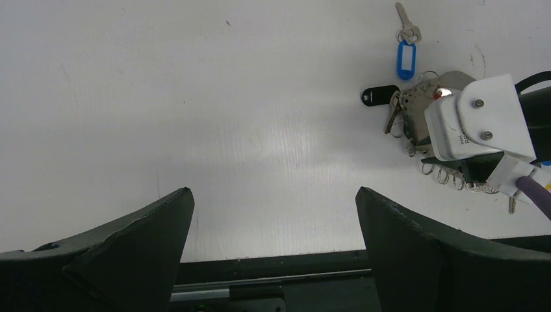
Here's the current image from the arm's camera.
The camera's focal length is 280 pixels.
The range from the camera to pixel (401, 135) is 34.7 cm.
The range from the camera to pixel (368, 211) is 13.2 cm.
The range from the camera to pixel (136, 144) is 31.7 cm.
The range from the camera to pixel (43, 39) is 30.2 cm.
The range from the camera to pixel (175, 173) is 32.3 cm.
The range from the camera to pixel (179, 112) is 32.0 cm.
